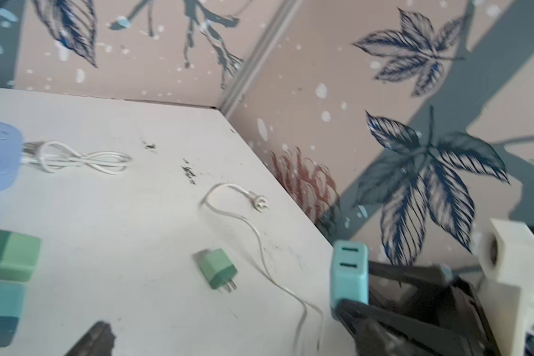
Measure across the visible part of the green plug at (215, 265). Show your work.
Actual size ~ 6.7 cm
Edge pixels: (207, 252), (231, 290)
Size in pixels = sqrt((231 - 207)**2 + (290 - 252)**2) = 45 px
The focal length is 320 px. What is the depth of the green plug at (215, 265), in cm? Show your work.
Distance from the camera = focal length * actual size / size in pixels = 320 * 6.7 / 45 = 47.6 cm
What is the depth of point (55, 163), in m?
0.461
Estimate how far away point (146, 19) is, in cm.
65.4
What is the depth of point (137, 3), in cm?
61.9
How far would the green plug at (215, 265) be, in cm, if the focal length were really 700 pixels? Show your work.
Distance from the camera = focal length * actual size / size in pixels = 700 * 6.7 / 45 = 104.2 cm
